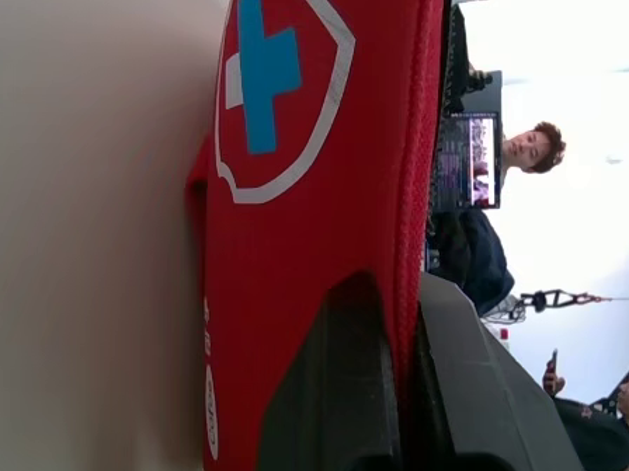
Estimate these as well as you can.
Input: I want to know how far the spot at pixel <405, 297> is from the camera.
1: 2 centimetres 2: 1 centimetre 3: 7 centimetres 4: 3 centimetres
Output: 3
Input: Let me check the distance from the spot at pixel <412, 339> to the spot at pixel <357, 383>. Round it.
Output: 1 centimetre
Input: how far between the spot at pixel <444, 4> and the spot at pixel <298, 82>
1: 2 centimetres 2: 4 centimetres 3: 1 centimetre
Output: 2
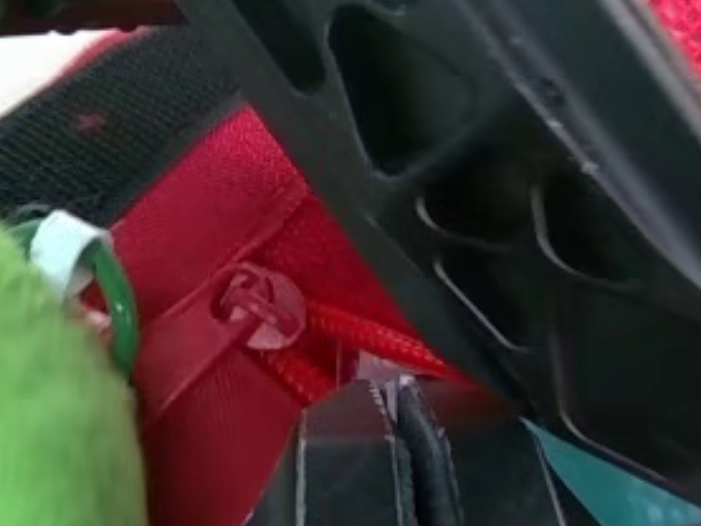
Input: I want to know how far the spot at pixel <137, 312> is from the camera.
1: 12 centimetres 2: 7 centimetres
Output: 1
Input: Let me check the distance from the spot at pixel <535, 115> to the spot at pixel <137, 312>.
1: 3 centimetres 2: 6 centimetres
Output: 2
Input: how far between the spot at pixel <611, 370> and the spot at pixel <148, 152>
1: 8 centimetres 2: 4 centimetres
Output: 1
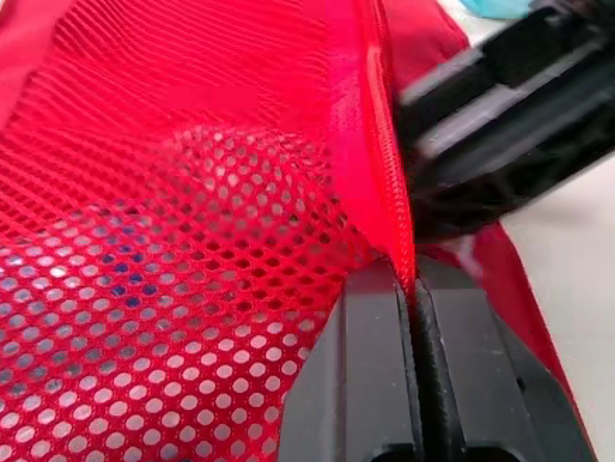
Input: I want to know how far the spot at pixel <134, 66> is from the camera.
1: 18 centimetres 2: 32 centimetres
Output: 1
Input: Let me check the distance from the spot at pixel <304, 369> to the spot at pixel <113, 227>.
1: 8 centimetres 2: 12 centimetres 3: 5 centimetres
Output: 1
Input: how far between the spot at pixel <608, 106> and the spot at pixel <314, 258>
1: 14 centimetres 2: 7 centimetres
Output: 2
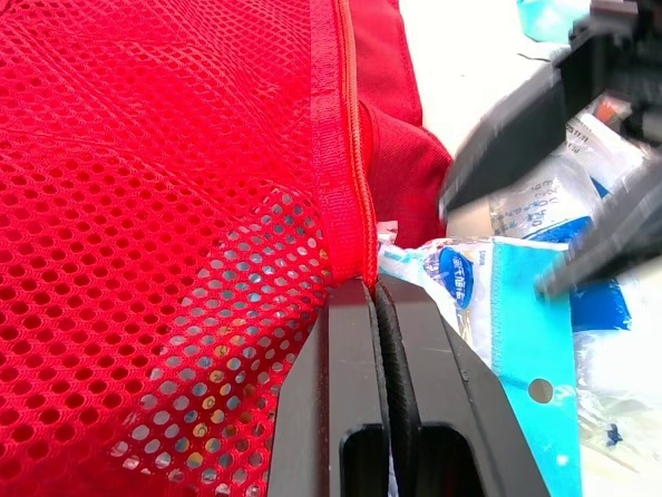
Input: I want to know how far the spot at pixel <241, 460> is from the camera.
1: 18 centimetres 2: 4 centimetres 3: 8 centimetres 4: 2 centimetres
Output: 3
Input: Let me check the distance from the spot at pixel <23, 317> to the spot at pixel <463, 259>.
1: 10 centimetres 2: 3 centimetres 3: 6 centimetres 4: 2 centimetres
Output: 1
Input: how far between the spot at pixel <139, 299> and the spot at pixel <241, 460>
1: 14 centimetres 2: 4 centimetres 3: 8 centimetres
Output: 2
